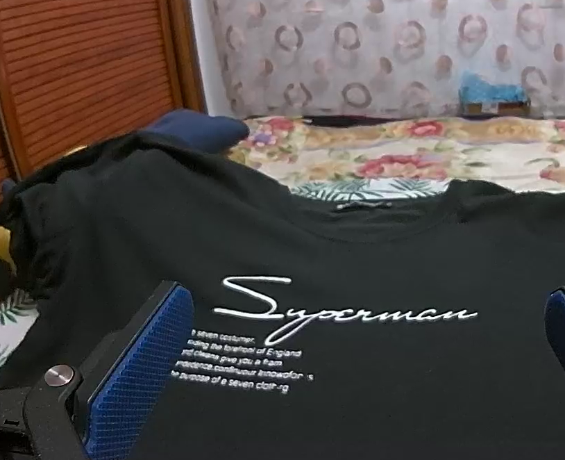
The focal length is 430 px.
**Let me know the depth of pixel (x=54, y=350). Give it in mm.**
307 millimetres.

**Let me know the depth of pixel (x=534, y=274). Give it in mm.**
297 millimetres.

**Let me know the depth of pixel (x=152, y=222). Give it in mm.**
381 millimetres.

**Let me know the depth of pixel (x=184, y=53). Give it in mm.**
1417 millimetres.

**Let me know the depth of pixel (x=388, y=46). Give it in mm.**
1944 millimetres.

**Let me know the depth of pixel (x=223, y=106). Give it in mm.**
2467 millimetres.

